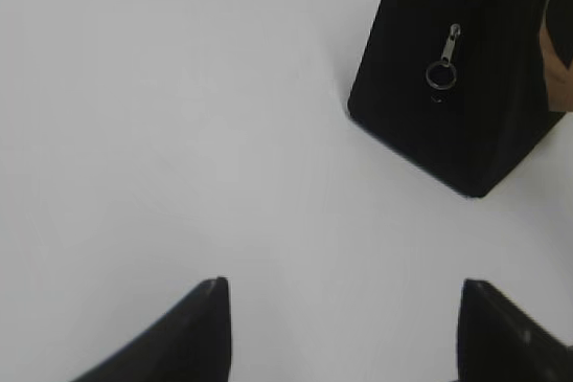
whats the distance gripper tips -> the bag at x=480, y=61
A) 0.555 m
B) 0.312 m
B
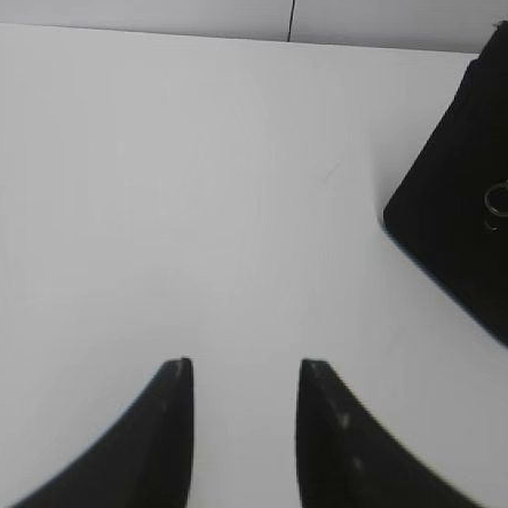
whats the distance gripper tips -> the black bag at x=497, y=213
A) 0.337 m
B) 0.666 m
A
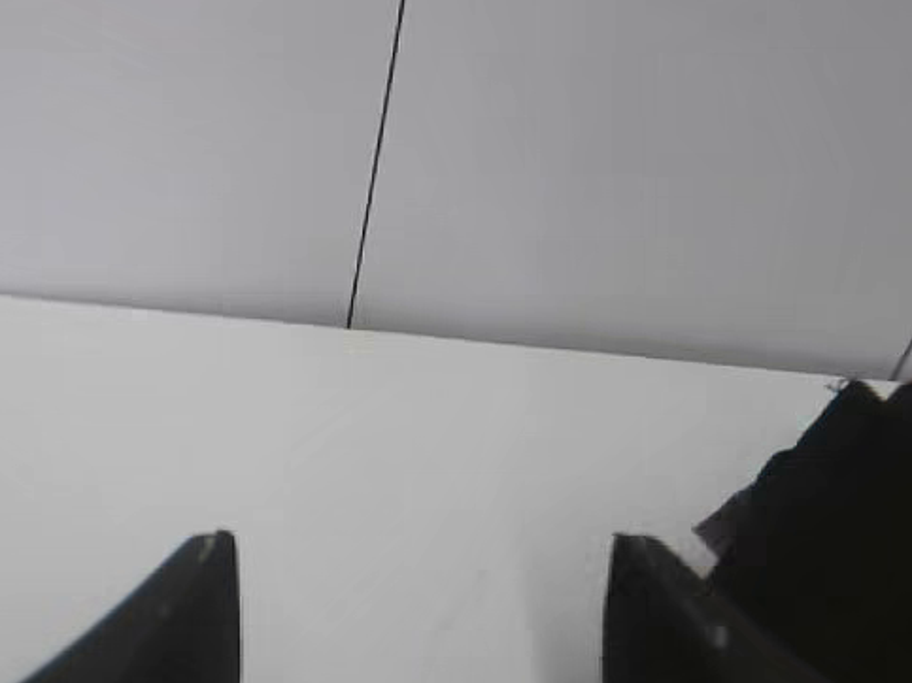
whats the distance gripper tips -> the bag at x=877, y=557
A) 0.176 m
B) 0.318 m
A
